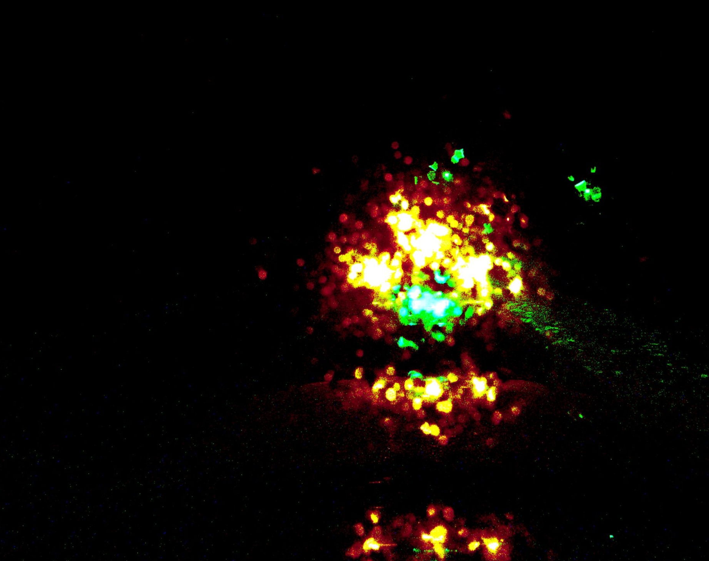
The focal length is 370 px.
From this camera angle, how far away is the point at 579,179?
16636 mm

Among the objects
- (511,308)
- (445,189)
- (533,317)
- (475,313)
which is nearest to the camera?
(475,313)

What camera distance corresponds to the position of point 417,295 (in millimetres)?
5002

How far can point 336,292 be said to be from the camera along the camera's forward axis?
10.9 metres

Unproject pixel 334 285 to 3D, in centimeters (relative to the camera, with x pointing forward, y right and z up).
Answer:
(1276, -63, -15)

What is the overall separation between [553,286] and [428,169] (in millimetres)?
40962

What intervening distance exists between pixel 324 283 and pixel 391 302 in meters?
8.94

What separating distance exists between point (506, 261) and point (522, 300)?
26.4ft

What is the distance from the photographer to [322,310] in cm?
824

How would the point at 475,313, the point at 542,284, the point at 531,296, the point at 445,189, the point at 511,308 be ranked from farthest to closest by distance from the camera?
the point at 445,189
the point at 542,284
the point at 531,296
the point at 511,308
the point at 475,313

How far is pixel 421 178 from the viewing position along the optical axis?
1891 inches

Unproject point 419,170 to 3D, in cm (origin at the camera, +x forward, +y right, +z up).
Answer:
(4769, 850, 1426)

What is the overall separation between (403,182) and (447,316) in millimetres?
46354

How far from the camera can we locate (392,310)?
16.4 ft

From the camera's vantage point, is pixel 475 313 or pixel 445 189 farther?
pixel 445 189

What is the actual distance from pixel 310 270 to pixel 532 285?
11909mm

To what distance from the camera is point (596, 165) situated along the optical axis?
1423cm

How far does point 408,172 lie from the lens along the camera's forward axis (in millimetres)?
48625

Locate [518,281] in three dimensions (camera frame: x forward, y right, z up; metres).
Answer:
(10.44, 4.78, -0.07)

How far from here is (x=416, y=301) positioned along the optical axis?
4.93 meters

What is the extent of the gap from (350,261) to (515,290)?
4286 cm

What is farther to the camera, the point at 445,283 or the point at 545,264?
the point at 545,264
